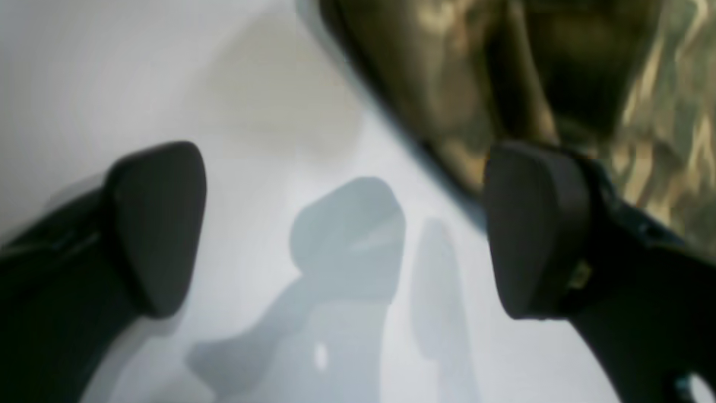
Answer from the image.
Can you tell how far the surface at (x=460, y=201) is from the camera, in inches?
Roughly 5.6 in
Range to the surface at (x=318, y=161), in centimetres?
Roughly 12.7 cm
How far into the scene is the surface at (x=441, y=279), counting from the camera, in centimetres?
Roughly 13.8 cm
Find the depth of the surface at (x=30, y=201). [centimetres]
Roughly 9.4 cm
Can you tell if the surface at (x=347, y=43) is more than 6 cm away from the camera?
Yes
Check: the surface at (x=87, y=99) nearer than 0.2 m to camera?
Yes
